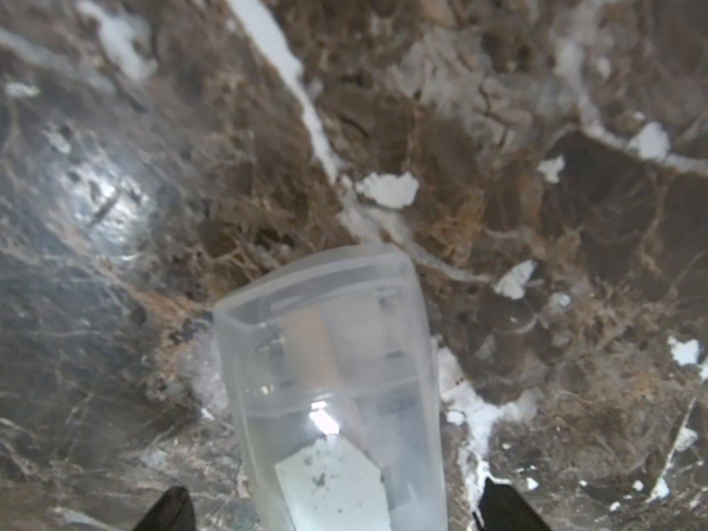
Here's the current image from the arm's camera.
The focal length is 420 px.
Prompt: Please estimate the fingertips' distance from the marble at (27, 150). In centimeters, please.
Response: 9.1 centimeters away.

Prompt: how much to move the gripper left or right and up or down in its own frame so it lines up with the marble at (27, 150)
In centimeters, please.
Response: Move the gripper 5.4 centimeters to the left and 7.2 centimeters up.

